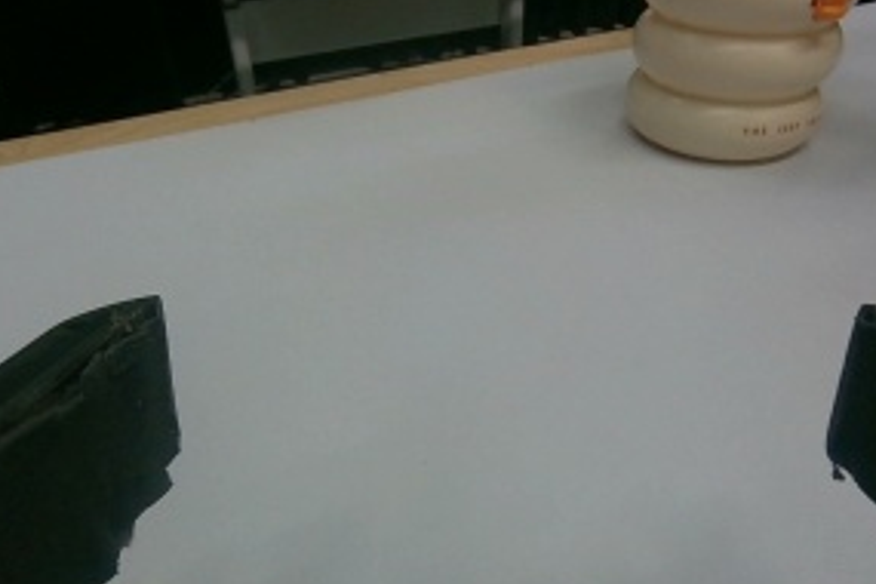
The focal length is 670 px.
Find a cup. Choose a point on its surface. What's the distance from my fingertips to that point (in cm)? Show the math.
Where the fingertips would meet: at (496, 346), depth ≈ 11.4 cm
Cup: at (745, 63), depth ≈ 31.4 cm
Ahead = object depth - fingertip depth = 31.4 - 11.4 = 20.0 cm
Right of the fingertips ≈ 13.5 cm
Down from the fingertips ≈ -12.1 cm
Straight-line distance = √(ahead² + right² + down²) = √(20.0² + 13.5² + (-12.1)²) = 27.0 cm
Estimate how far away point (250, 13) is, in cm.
161.2
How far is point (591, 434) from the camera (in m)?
0.209
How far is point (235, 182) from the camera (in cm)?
34.9
